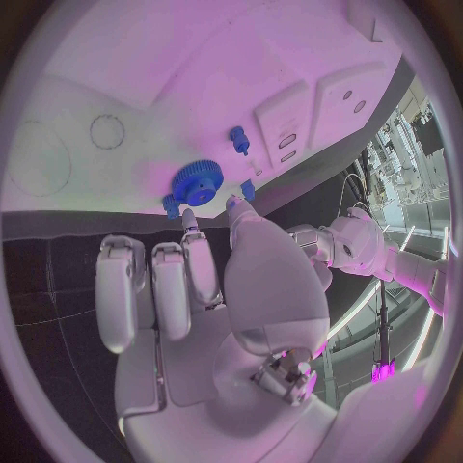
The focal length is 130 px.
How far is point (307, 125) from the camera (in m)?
0.118
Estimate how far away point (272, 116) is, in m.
0.092
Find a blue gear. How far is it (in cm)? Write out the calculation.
Position in the image: (197, 183)
Opposite edges: (173, 196), (221, 171)
Size in pixels = √((221 - 173)² + (196 - 171)²) = 54 px
True size ≈ 5.7 cm
Distance from the camera = focal length · true size / size in pixels = 130 · 5.7 / 54 = 13.7 cm
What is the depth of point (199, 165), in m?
0.120
